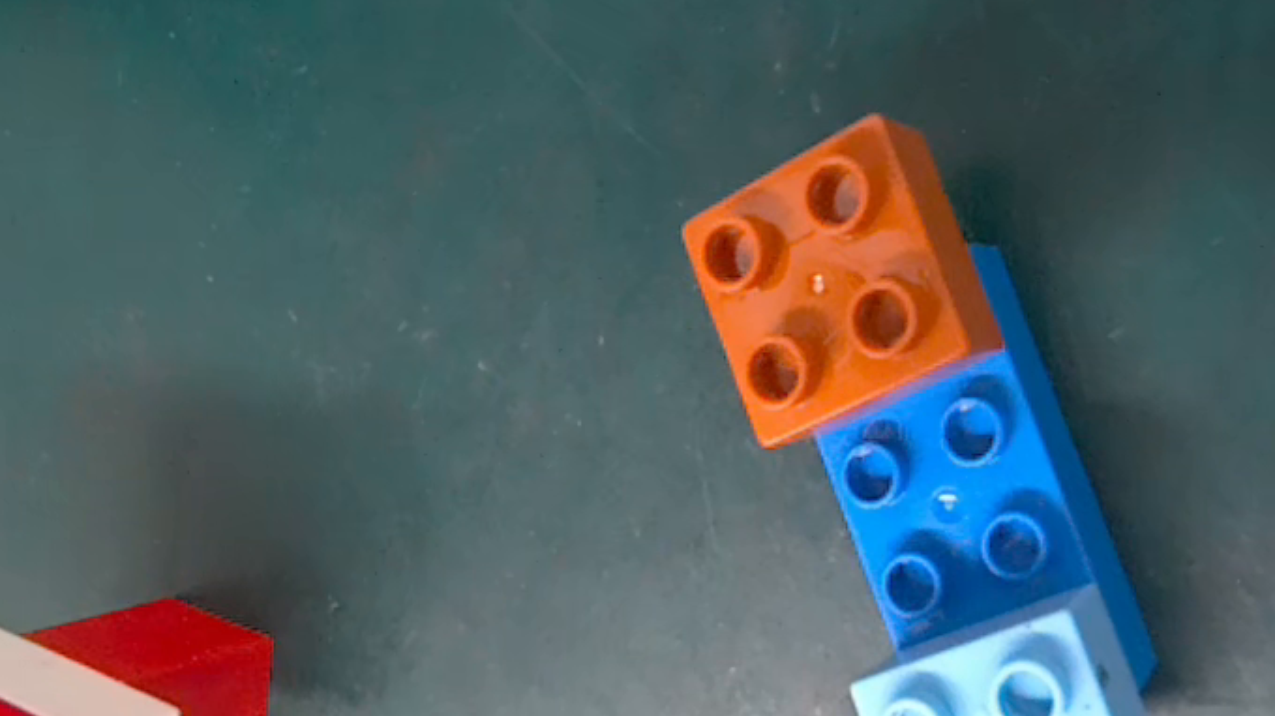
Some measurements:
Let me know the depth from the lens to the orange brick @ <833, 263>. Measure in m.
About 0.169 m
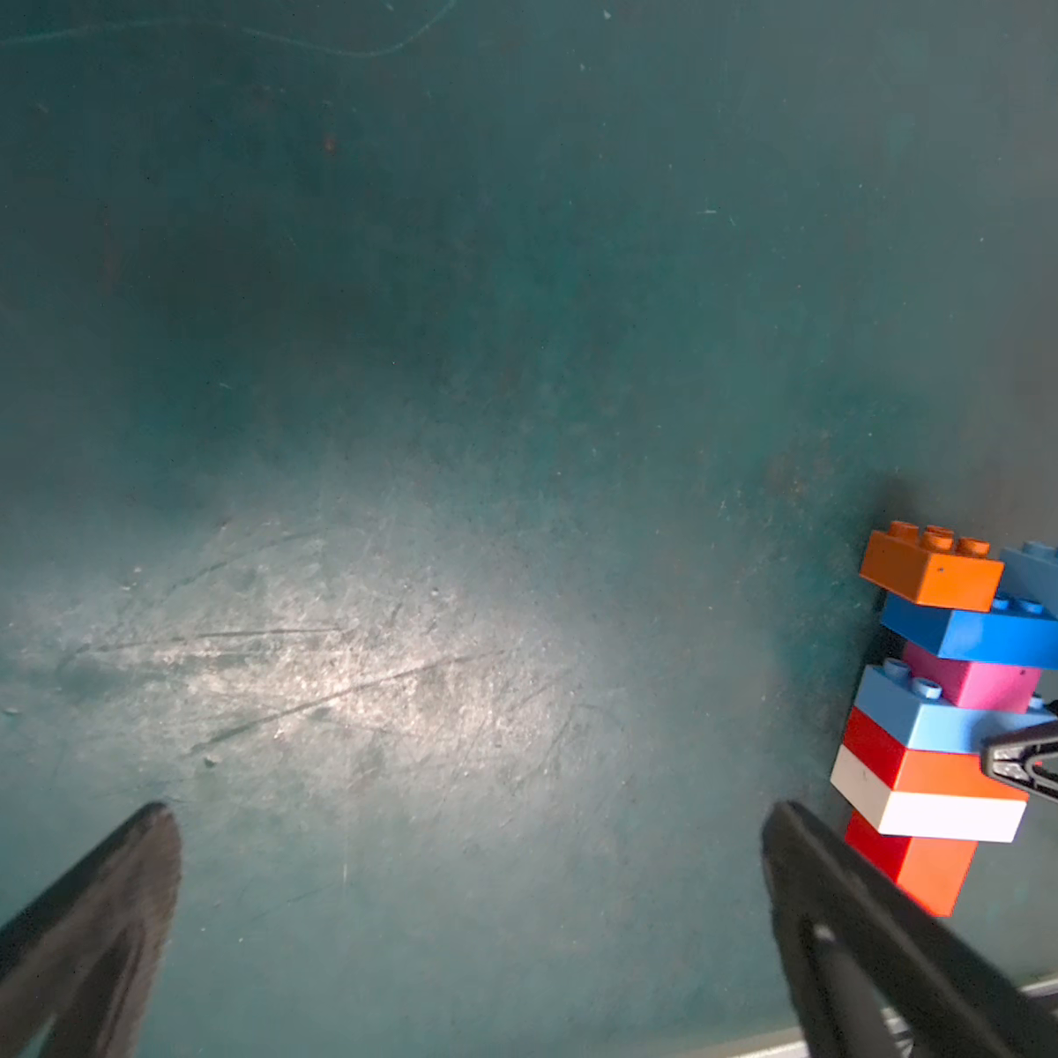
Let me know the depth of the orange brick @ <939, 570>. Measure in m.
About 0.222 m
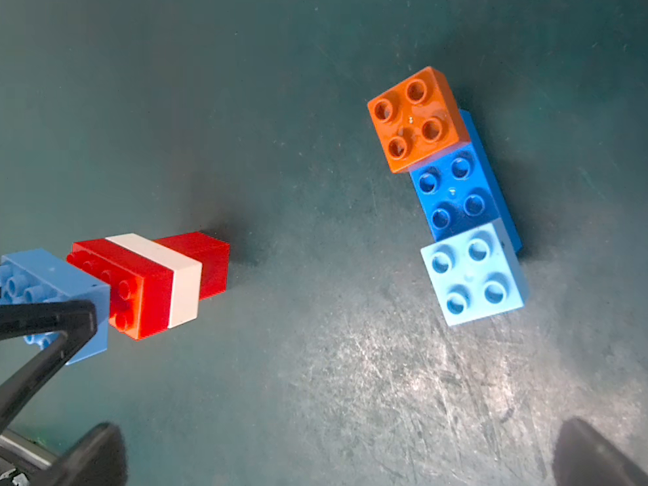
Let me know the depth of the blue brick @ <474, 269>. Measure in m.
About 0.176 m
